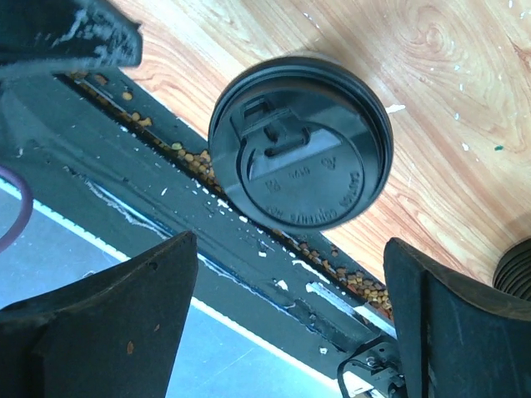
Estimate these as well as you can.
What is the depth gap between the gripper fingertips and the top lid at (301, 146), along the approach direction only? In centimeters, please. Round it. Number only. 4
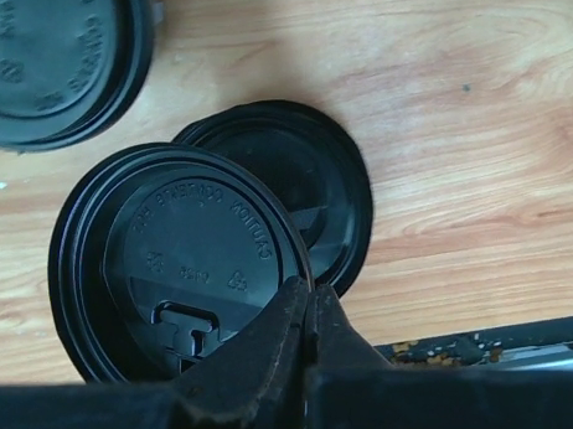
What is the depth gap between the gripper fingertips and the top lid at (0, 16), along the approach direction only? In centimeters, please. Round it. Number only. 7
